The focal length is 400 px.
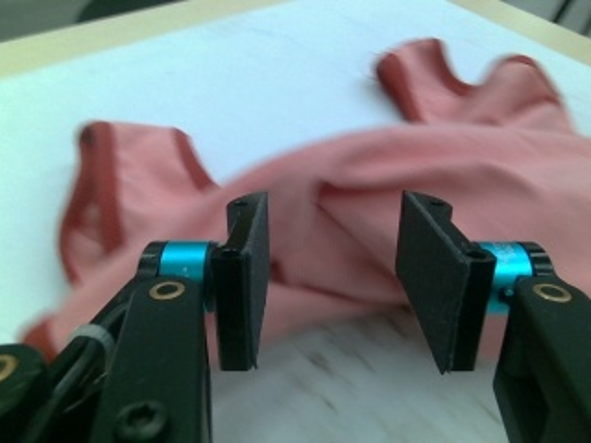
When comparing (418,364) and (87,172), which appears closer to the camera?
(418,364)

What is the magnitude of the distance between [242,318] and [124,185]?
12.5cm

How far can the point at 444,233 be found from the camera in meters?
0.09

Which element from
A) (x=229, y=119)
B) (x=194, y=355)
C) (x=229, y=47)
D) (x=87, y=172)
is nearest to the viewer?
(x=194, y=355)

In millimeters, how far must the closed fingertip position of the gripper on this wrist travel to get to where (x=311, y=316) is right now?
57

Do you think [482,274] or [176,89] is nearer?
[482,274]

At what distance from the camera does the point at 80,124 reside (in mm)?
232

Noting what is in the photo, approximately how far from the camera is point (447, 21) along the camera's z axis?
0.39m

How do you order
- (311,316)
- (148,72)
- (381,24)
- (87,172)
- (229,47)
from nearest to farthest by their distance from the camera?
(311,316) < (87,172) < (148,72) < (229,47) < (381,24)

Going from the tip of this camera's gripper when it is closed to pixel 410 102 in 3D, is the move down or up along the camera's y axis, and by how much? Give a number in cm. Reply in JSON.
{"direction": "up", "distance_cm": 8.6}

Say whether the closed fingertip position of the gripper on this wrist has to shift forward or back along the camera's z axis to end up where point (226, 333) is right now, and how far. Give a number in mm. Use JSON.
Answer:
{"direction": "back", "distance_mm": 33}

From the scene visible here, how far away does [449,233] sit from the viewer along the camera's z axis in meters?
0.09

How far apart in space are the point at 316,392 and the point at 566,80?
13.46 inches

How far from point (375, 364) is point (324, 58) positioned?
0.794 ft

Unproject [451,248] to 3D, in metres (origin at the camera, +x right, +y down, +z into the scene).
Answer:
(0.032, 0.005, 0.081)

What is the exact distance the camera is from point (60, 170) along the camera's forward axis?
207 mm

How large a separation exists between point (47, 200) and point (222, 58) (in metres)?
0.17

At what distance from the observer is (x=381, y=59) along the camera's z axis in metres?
0.29

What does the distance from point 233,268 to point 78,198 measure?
0.446ft

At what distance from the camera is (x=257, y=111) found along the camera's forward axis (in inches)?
10.10

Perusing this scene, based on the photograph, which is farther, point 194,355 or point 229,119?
point 229,119

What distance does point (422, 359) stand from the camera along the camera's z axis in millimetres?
161

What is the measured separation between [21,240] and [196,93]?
139 mm

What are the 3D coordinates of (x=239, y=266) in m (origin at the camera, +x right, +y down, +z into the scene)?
(-0.011, 0.009, 0.076)

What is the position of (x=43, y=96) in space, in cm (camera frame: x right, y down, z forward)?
(-15.6, -7.7, 24.6)

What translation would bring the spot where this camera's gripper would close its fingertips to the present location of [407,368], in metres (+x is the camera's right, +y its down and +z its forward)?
(0.033, 0.052, 0.046)

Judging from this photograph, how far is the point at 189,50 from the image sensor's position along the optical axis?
0.30 metres
